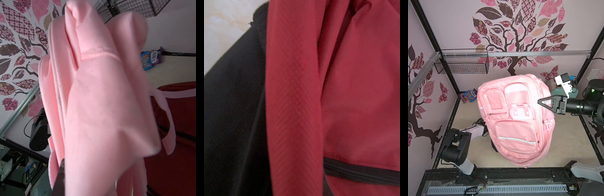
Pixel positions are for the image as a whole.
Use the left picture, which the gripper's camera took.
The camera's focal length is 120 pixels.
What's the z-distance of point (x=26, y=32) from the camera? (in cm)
Somewhere near 56.1 centimetres.
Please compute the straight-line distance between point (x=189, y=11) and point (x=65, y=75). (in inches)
About 28.7 inches apart.
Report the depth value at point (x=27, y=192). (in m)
Looks like 0.806 metres.
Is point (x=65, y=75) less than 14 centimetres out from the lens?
Yes.
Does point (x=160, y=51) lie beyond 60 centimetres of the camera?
Yes.
